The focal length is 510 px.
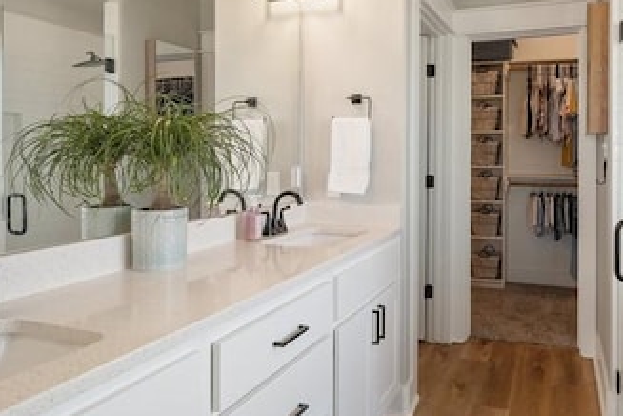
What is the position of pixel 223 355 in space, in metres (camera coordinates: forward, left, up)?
(1.29, 0.19, -0.34)

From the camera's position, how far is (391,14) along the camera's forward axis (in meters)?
2.39

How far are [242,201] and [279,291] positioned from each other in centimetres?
87

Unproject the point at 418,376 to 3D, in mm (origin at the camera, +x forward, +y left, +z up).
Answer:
(2921, -626, -941)

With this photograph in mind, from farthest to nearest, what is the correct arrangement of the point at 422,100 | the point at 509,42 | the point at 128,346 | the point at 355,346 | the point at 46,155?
the point at 509,42 > the point at 422,100 > the point at 355,346 > the point at 46,155 > the point at 128,346

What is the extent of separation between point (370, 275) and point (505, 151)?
301 centimetres

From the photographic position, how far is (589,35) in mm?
2446

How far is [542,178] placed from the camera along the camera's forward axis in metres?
4.53

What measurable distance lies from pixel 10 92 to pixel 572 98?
13.9 feet

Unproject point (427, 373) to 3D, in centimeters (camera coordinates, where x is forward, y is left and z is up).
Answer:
(301, -70, -95)

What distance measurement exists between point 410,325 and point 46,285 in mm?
1698

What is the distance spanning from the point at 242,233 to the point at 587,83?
1.99 m

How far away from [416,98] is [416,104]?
3 centimetres

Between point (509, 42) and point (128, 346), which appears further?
point (509, 42)

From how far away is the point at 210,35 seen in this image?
2.14 meters

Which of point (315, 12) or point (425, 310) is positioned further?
point (425, 310)

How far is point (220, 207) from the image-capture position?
2.19 m

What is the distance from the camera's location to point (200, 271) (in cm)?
166

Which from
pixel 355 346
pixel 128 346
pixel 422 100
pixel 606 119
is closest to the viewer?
pixel 128 346

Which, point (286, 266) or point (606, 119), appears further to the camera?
point (606, 119)

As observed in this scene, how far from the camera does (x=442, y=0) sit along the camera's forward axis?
116 inches

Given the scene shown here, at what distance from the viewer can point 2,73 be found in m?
1.42

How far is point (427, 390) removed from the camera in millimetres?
2812
